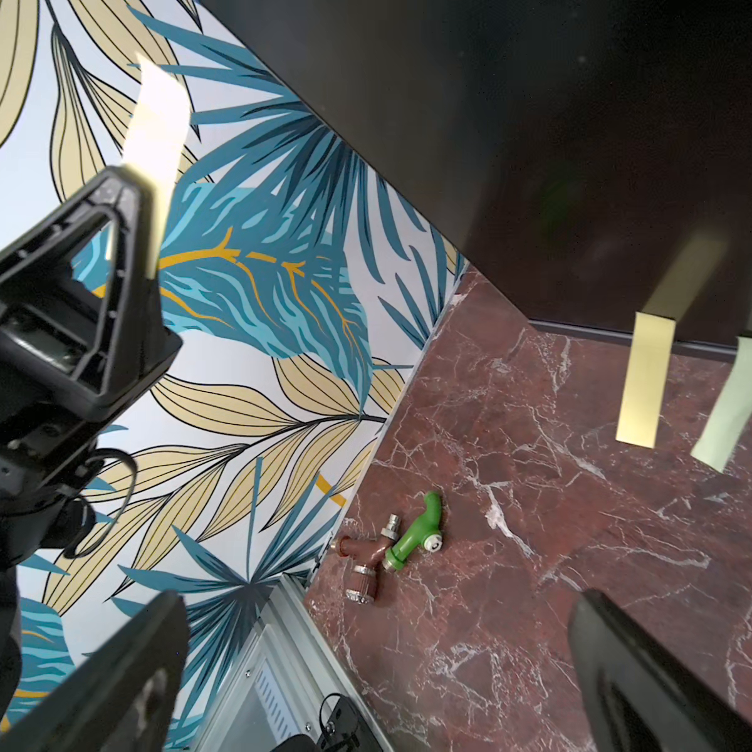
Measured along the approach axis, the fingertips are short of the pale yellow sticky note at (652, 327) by 166 mm.
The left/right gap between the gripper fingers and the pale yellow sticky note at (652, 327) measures 157 mm to the right.
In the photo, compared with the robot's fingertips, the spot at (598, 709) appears lower.
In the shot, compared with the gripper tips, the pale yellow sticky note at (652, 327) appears higher.
